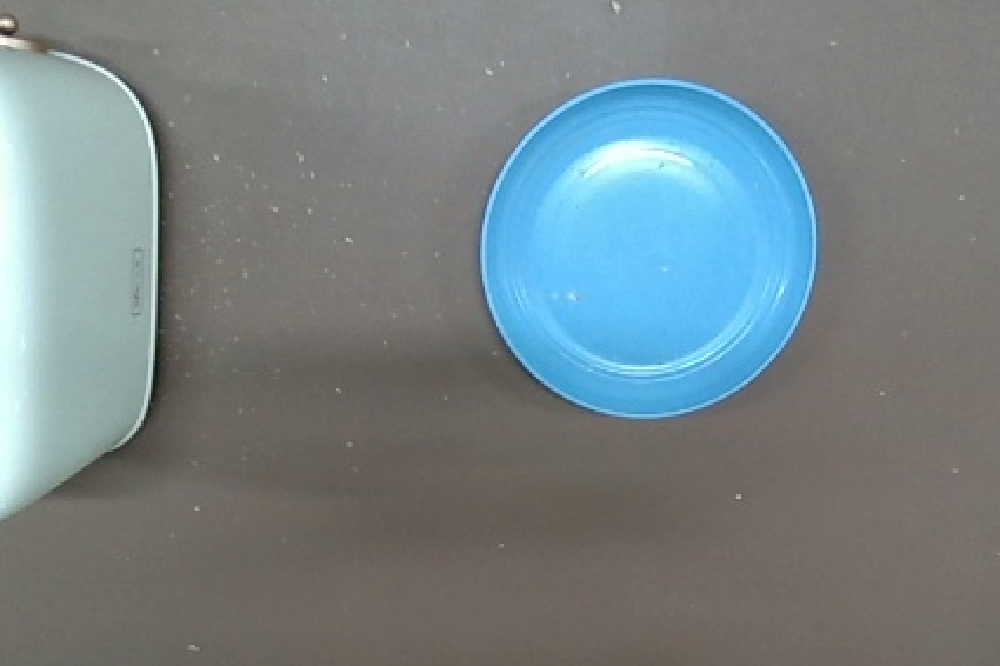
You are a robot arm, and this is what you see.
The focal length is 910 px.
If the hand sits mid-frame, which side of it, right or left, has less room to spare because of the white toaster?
left
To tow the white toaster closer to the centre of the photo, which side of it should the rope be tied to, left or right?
right
